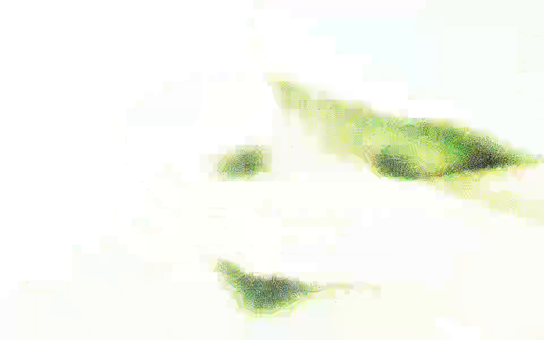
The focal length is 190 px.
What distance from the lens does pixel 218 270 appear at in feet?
0.268

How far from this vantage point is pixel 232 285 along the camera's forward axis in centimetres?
7.7

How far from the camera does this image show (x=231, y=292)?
0.246 feet

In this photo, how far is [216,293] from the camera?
2.99 inches

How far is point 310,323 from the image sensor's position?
0.066 m

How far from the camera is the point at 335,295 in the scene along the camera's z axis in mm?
68

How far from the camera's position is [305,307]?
0.068 m
